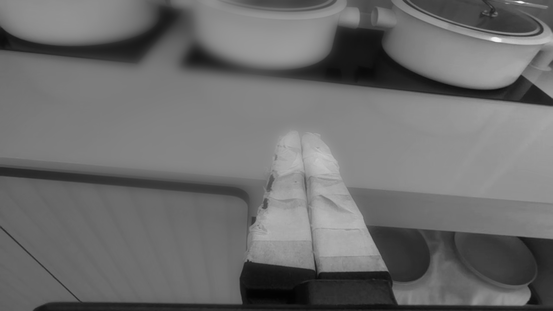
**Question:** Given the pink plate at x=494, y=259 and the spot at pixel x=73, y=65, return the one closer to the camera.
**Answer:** The spot at pixel x=73, y=65 is closer.

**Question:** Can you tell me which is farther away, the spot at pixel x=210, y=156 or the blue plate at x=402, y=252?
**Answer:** The blue plate at x=402, y=252 sits farther back.

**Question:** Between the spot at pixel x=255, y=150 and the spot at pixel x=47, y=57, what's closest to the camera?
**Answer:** Pretty sure it's the spot at pixel x=255, y=150.

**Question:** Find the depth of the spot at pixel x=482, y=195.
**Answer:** Roughly 38.9cm from the viewpoint.

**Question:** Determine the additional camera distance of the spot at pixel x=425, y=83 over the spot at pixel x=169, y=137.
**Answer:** My estimate is 20.3cm.

